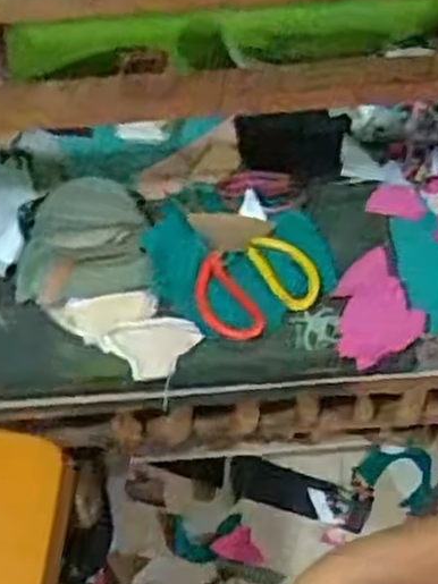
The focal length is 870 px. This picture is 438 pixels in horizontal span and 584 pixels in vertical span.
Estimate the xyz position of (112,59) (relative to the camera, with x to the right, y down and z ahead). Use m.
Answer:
(-0.136, -0.299, 1.177)

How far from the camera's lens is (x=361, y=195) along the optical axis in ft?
3.250

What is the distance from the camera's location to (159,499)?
4.783 ft

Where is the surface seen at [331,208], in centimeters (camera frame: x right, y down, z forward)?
(12.5, -9.2, 97.2)

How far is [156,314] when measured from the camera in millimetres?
903

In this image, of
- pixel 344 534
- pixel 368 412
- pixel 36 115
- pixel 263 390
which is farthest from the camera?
pixel 344 534

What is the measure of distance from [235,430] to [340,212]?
324 millimetres

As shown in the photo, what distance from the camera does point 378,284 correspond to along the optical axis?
0.908 metres

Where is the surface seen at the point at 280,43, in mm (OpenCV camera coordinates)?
(80, -315, 1146)

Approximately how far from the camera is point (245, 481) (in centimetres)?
145.8

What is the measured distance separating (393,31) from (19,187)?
488 mm

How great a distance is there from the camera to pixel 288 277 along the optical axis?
902mm

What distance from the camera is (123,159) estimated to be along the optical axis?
106.3cm

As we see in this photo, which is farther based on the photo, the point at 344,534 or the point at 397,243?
the point at 344,534

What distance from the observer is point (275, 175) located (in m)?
1.018

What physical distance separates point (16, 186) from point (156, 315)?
23.6cm

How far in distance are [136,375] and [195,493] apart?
2.119 feet

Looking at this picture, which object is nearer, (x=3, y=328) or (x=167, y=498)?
(x=3, y=328)

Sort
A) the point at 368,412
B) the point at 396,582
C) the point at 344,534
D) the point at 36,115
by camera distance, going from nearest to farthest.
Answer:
1. the point at 396,582
2. the point at 36,115
3. the point at 368,412
4. the point at 344,534

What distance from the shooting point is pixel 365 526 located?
1.387m

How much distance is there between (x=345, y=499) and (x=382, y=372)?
0.608 m

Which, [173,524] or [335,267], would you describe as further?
[173,524]

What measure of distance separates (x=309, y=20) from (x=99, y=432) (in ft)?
1.847
